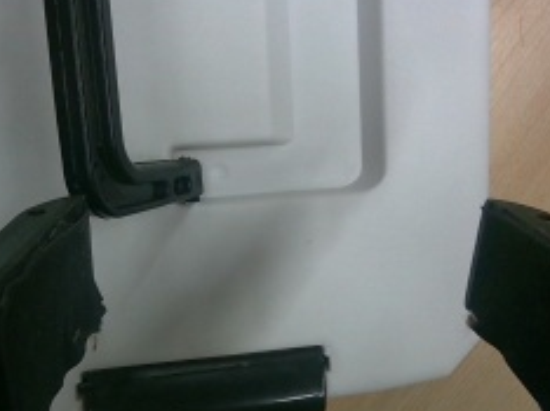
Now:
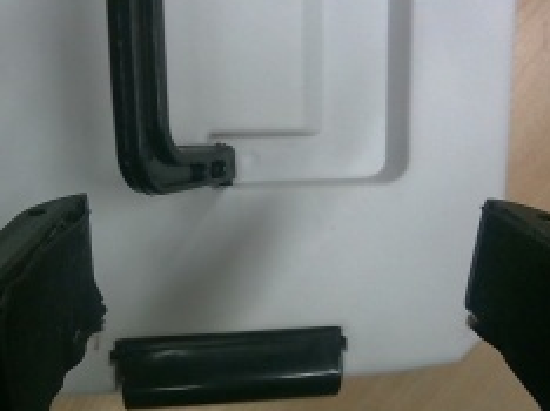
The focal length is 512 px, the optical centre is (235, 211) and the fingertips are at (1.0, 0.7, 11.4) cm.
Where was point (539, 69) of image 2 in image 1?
[517, 66]
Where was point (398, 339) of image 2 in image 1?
[384, 356]
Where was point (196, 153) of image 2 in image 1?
[157, 170]
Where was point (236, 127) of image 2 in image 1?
[200, 140]
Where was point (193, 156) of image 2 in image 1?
[154, 172]
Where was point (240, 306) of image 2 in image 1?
[217, 329]
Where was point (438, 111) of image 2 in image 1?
[414, 114]
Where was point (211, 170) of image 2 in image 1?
[174, 187]
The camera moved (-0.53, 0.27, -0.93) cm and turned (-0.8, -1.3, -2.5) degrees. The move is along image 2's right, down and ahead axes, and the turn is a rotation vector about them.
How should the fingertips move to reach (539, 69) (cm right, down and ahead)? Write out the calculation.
In image 1: (517, 66)
Lens distortion: small
Without the rotation = (517, 66) rotated by (0.8, 1.3, 2.5) degrees = (540, 69)
Shift in x = 540 - 539 = 1 px, too small to triangulate
Depth ≈ 17.8 cm
Right of the camera = (x - centre x) * depth / focal length = (539 - 235) * 17.8 / 512 = 10.6 cm
Down from the camera = (y - centre y) * depth / focal length = (69 - 211) * 17.8 / 512 = -4.9 cm
Offset = (right, down, depth) - fingertips = (10.6, -4.9, 17.8) - (1.0, 0.7, 11.4) = (9.6, -5.6, 6.4) cm
Between the fingers? no
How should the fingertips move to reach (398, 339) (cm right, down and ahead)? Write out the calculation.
In image 1: (384, 356)
Lens distortion: small
Without the rotation = (384, 356) rotated by (0.8, 1.3, 2.5) degrees = (390, 356)
Shift in y = 356 - 339 = 17 px
Pixels from centre = 356 - 211 = 145 px
Depth = (focal length * move down - pixels from centre * move ahead) / shift = (512 * 0.27 - 145 * (-0.93)) / 17 = (138.24 - (-134.85)) / 17 = 273.09 / 17 = 16.1 cm
Right of the camera = (x - centre x) * depth / focal length = (398 - 235) * 16.1 / 512 = 5.1 cm
Down from the camera = (y - centre y) * depth / focal length = (339 - 211) * 16.1 / 512 = 4.0 cm
Offset = (right, down, depth) - fingertips = (5.1, 4.0, 16.1) - (1.0, 0.7, 11.4) = (4.1, 3.3, 4.7) cm
Between the fingers? no
